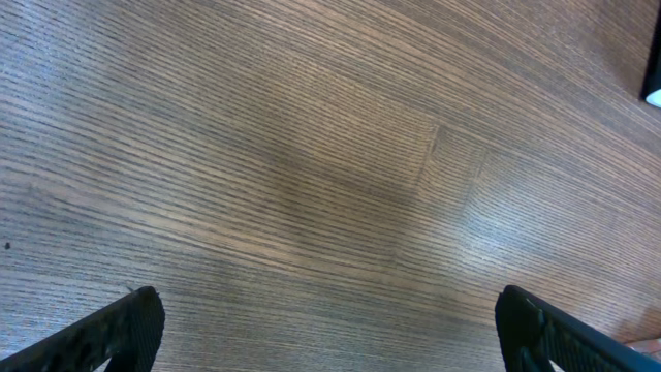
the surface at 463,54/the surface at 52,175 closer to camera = surface at 52,175
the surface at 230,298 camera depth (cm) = 15.7
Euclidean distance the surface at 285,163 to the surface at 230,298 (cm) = 6.8
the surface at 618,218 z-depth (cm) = 24.4
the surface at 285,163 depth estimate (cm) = 16.0
